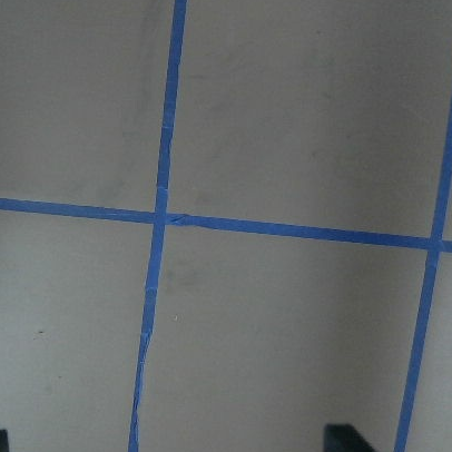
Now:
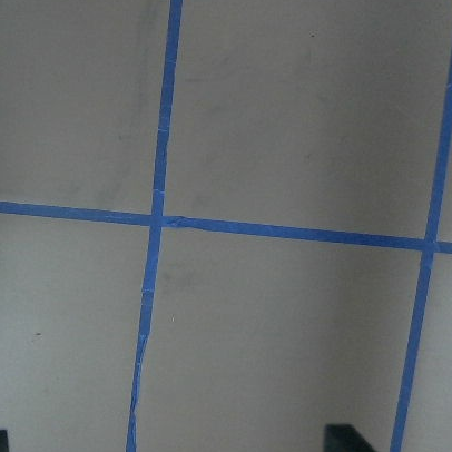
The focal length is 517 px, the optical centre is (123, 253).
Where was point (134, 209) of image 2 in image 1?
[137, 207]
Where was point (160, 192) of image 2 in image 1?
[164, 189]
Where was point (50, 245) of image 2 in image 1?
[53, 243]
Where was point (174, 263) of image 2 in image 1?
[177, 261]
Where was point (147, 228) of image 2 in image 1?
[150, 226]
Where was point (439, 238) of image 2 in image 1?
[445, 237]
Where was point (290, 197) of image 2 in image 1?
[294, 195]
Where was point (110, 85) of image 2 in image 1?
[114, 81]
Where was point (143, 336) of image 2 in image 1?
[145, 335]
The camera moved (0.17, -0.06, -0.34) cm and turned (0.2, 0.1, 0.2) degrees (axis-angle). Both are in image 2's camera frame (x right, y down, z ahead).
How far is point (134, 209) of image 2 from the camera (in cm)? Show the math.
In image 1: (137, 207)
Lens distortion: small
With the camera's turn undone = (137, 207) rotated by (-0.2, -0.1, -0.2) degrees = (136, 209)
Shift in x = 136 - 134 = 2 px, too small to triangulate
Estimated depth: about 44.6 cm
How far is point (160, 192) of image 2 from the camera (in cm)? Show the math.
In image 1: (164, 189)
Lens distortion: small
With the camera's turn undone = (164, 189) rotated by (-0.2, -0.1, -0.2) degrees = (163, 191)
Shift in x = 163 - 160 = 3 px, too small to triangulate
Estimated depth: about 44.4 cm
